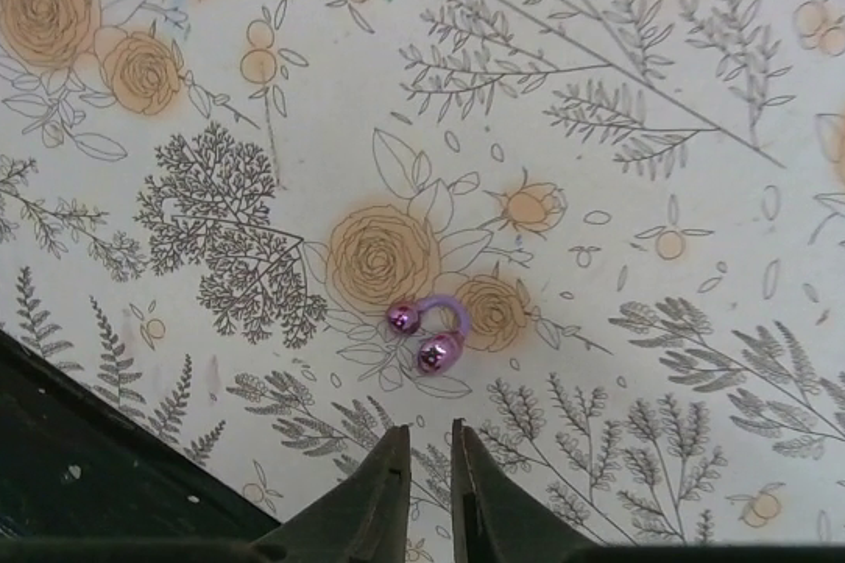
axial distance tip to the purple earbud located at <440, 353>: 53 mm.
